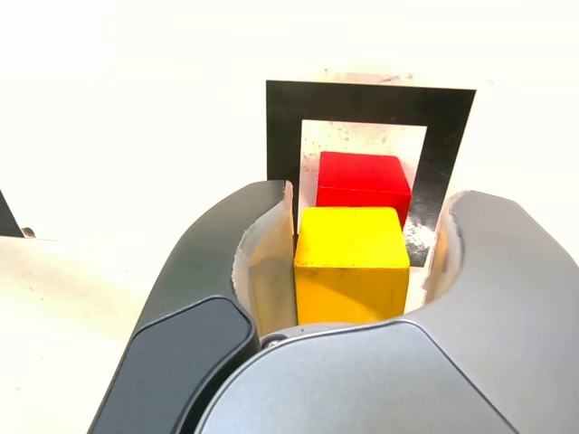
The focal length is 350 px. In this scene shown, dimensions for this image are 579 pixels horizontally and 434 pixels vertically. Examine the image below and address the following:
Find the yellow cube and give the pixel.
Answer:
(351, 262)

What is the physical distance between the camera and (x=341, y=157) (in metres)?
0.170

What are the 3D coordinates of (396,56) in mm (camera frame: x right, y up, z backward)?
(46, 68, -148)

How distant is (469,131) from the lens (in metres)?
0.160

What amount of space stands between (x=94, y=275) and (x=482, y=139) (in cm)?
25.4

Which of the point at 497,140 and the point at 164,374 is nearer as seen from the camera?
the point at 164,374

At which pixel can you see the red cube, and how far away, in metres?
[365,181], 0.152 metres

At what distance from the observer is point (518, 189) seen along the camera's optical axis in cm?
17.2

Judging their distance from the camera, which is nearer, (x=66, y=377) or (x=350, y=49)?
(x=350, y=49)

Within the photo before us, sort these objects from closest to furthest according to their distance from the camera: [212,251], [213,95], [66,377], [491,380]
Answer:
1. [491,380]
2. [212,251]
3. [213,95]
4. [66,377]

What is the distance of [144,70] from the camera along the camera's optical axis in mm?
166

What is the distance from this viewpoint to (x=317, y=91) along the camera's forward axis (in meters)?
0.160

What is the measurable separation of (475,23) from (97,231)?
0.758ft

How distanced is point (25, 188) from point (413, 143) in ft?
0.742

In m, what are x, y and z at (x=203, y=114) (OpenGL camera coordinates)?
(-0.041, 0.051, -0.173)

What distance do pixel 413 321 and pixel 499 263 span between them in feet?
0.082

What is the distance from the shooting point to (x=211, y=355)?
64 millimetres

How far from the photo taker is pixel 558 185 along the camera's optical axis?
0.552ft

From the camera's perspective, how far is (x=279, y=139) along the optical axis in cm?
17.5
